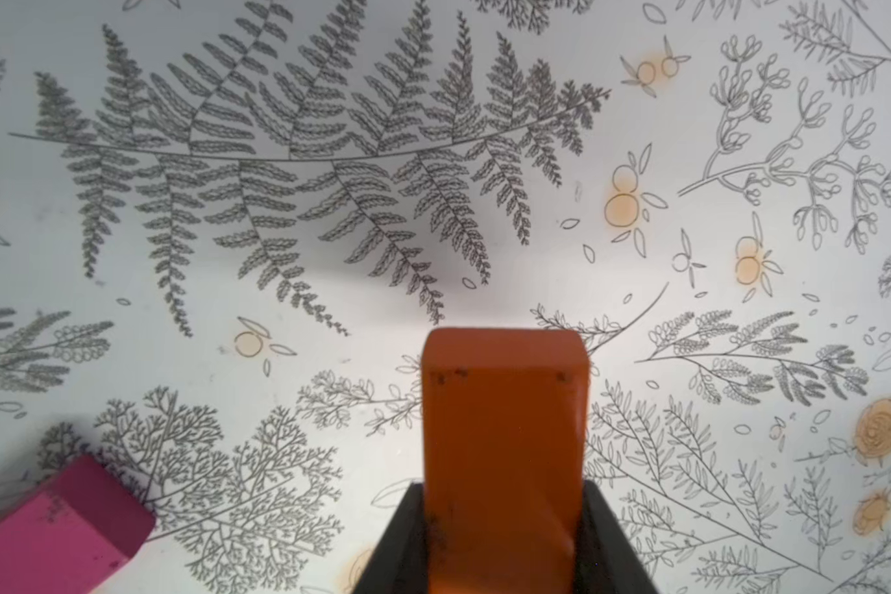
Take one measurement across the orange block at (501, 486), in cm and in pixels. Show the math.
Physical span ≈ 2.9 cm
Edge pixels: (424, 486), (581, 486)
Span in the image = 581 − 424 = 157 px
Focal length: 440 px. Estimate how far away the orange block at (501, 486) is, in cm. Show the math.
Depth = focal length × physical span ÷ span in the image = 440 × 2.9 ÷ 157 = 8.1 cm
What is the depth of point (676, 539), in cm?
17.7
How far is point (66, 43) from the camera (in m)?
0.111
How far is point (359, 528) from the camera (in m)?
0.146
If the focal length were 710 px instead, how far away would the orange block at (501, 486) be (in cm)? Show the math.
Depth = focal length × physical span ÷ span in the image = 710 × 2.9 ÷ 157 = 13.1 cm
